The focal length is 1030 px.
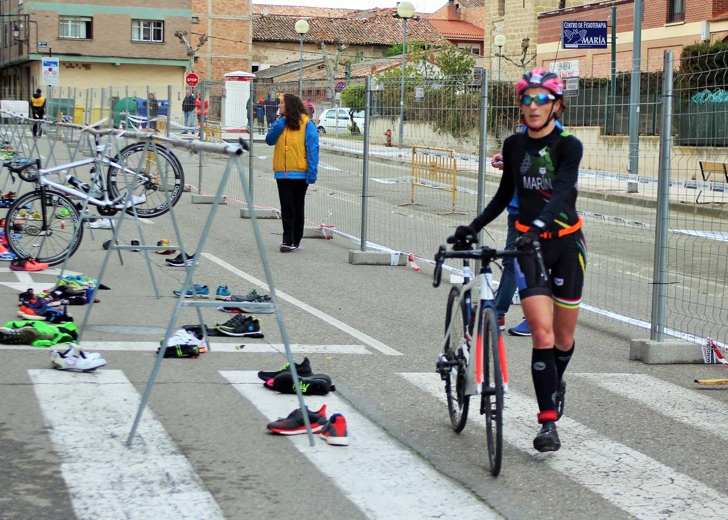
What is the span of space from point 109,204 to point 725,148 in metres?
6.57

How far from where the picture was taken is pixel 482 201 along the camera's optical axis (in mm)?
10984

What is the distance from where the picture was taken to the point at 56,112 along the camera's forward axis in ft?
126

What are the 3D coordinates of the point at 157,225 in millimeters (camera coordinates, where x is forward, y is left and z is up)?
(16219, 3250, 542)

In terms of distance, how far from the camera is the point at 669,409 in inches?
263

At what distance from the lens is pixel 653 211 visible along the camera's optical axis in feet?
30.9

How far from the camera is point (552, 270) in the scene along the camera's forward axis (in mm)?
5570

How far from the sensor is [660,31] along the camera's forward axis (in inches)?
1554

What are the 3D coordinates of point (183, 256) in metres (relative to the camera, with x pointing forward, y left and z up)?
(8.45, 1.48, 0.03)

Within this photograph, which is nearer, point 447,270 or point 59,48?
point 447,270

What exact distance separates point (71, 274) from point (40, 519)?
23.1ft

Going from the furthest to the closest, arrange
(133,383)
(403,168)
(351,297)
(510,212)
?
(403,168) → (351,297) → (510,212) → (133,383)

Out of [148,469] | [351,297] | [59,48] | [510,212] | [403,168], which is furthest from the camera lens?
[59,48]

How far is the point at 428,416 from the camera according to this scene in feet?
20.6

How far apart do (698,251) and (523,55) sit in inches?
1743

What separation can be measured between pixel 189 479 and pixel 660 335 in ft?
15.1

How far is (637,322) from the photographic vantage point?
9242mm

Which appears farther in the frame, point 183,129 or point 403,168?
point 183,129

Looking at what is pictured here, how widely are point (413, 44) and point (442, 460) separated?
58816 millimetres

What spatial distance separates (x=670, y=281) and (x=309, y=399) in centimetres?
728

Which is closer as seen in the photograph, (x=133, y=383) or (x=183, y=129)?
(x=133, y=383)

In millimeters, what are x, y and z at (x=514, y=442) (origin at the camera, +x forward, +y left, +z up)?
(5805, -847, -1028)

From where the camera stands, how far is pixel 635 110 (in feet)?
30.1
